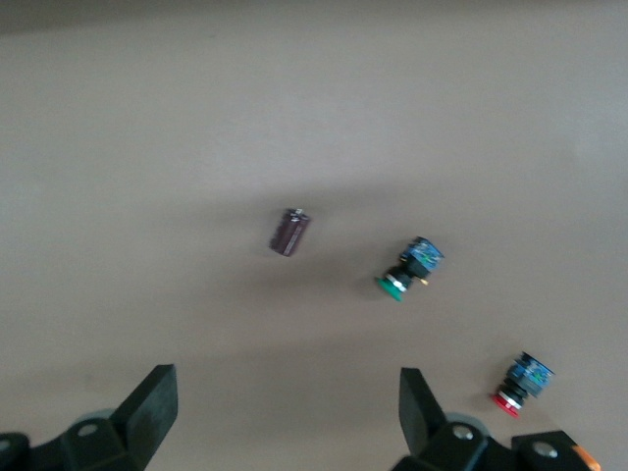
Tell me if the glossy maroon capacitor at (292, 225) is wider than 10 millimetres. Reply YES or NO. YES
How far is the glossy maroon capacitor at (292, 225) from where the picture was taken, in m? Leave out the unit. 0.44
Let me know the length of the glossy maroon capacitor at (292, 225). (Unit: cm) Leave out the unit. 6
